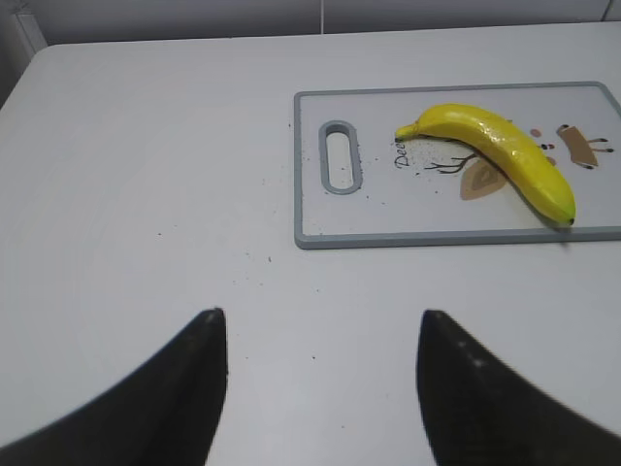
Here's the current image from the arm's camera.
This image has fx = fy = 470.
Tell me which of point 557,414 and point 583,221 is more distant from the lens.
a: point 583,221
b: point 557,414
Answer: a: point 583,221
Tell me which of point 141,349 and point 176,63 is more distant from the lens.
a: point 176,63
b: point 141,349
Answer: a: point 176,63
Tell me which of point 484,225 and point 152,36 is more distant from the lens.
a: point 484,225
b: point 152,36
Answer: b: point 152,36
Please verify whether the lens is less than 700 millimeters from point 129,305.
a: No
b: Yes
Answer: b: Yes
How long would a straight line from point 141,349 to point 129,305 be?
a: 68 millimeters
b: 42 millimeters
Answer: b: 42 millimeters
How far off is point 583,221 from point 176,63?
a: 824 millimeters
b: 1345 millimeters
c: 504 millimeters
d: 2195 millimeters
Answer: c: 504 millimeters
